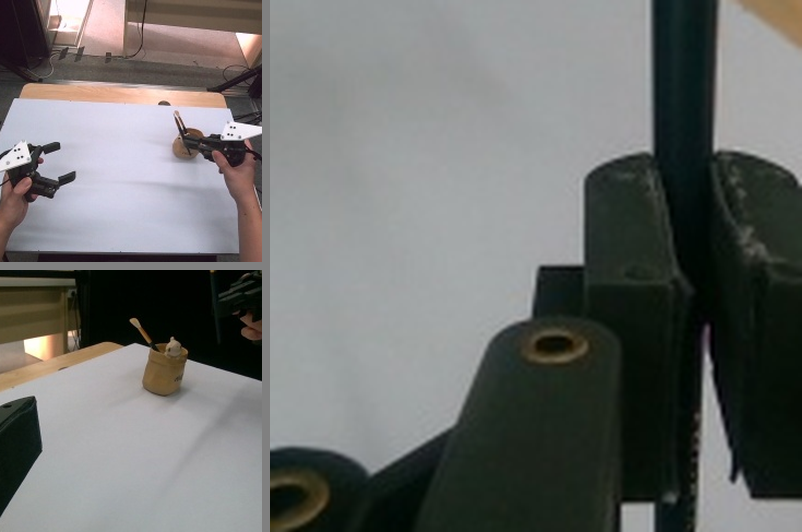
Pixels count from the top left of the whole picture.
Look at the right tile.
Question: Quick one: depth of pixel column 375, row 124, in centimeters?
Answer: 43.2

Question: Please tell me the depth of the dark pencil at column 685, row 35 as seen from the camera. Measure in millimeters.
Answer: 88

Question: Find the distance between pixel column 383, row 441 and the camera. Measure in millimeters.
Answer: 287

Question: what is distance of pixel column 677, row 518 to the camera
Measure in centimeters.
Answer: 10.5

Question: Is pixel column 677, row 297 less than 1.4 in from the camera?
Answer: no

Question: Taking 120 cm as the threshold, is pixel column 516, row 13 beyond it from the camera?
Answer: no

